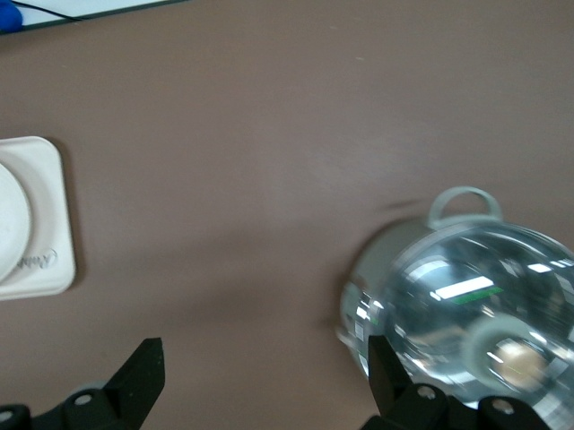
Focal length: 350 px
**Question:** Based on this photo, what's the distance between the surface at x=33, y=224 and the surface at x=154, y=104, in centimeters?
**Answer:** 24.0

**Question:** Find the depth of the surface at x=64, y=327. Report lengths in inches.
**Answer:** 19.4

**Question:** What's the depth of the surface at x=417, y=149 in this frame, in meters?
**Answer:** 0.473

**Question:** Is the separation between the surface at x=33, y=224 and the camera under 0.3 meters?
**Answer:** No

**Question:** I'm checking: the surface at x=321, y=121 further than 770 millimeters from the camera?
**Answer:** No

